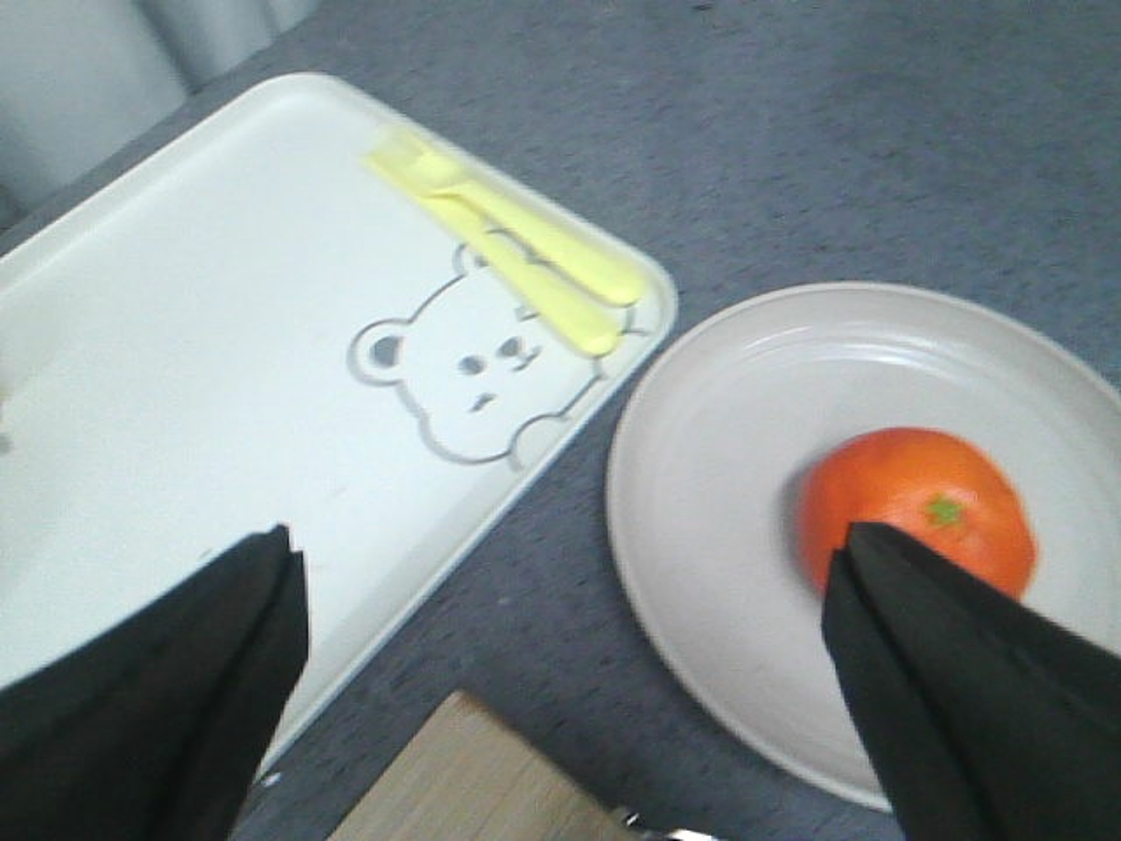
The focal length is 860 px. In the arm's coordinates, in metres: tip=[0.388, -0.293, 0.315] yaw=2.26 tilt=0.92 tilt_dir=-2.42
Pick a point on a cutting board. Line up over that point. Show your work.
Cutting board: pixel (468, 780)
Where the gripper would land: (560, 801)
Offset right in the picture ~ -0.028 m
Offset up in the picture ~ 0.006 m
Picture right, in the arm's axes = (cos(yaw), sin(yaw)) = (cos(2.26), sin(2.26)) = (-0.636, 0.772)
Picture up, in the arm's axes = (-sin(yaw), cos(yaw)) = (-0.772, -0.636)
Move = offset right * picture right + offset up * picture up = -0.028 * (-0.636, 0.772) + 0.006 * (-0.772, -0.636) = (0.013, -0.025) m
New position = tip + move = (0.388, -0.293) + (0.013, -0.025) = (0.401, -0.318) m
Distance to move = sqrt(0.013**2 + (-0.025)**2) = 0.028 m
Lined up before moving (within 0.02 m)? 0.028 >= 0.02, so no
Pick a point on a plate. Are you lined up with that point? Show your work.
Plate: pixel (799, 368)
Where the gripper would land: (560, 801)
Offset right in the picture ~ 0.093 m
Offset up in the picture ~ 0.159 m
Picture right, in the arm's axes = (cos(yaw), sin(yaw)) = (cos(2.26), sin(2.26)) = (-0.636, 0.772)
Picture up, in the arm's axes = (-sin(yaw), cos(yaw)) = (-0.772, -0.636)
Move = offset right * picture right + offset up * picture up = 0.093 * (-0.636, 0.772) + 0.159 * (-0.772, -0.636) = (-0.182, -0.029) m
New position = tip + move = (0.388, -0.293) + (-0.182, -0.029) = (0.206, -0.322) m
Distance to move = sqrt((-0.182)**2 + (-0.029)**2) = 0.184 m
Lined up (within 0.02 m)? 0.184 >= 0.02, so no
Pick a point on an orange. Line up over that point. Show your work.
Orange: pixel (923, 482)
Where the gripper would land: (560, 801)
Offset right in the picture ~ 0.114 m
Offset up in the picture ~ 0.089 m
Picture right, in the arm's axes = (cos(yaw), sin(yaw)) = (cos(2.26), sin(2.26)) = (-0.636, 0.772)
Picture up, in the arm's axes = (-sin(yaw), cos(yaw)) = (-0.772, -0.636)
Move = offset right * picture right + offset up * picture up = 0.114 * (-0.636, 0.772) + 0.089 * (-0.772, -0.636) = (-0.141, 0.031) m
New position = tip + move = (0.388, -0.293) + (-0.141, 0.031) = (0.247, -0.262) m
Distance to move = sqrt((-0.141)**2 + 0.031**2) = 0.144 m
Lined up before moving (within 0.02 m)? 0.144 >= 0.02, so no
